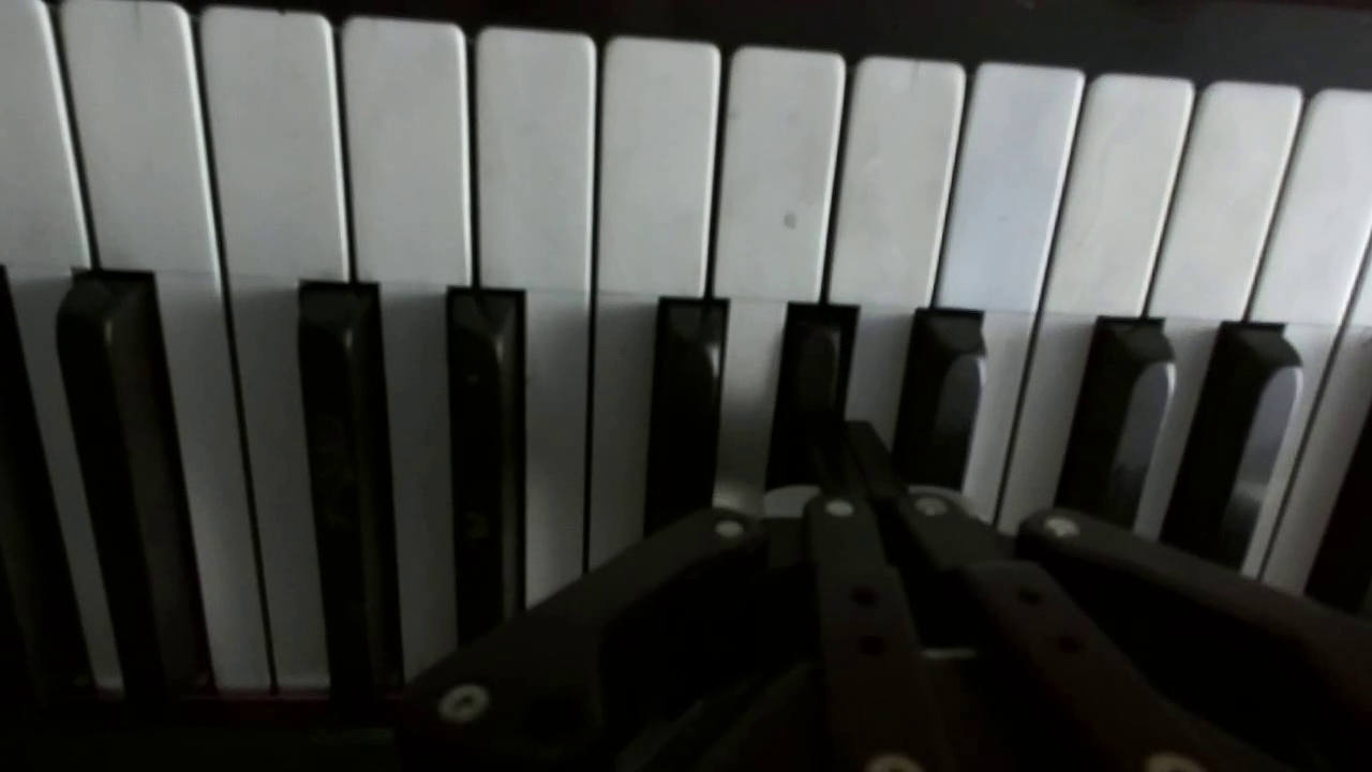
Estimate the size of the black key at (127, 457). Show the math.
Real size ~ 9.3 cm
Edge pixels: (100, 271), (163, 700)
Size in the image = sqrt((163 - 100)**2 + (700 - 271)**2) = 434 px
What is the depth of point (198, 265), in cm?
15.2
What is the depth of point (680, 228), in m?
0.156
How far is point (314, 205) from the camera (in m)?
0.150
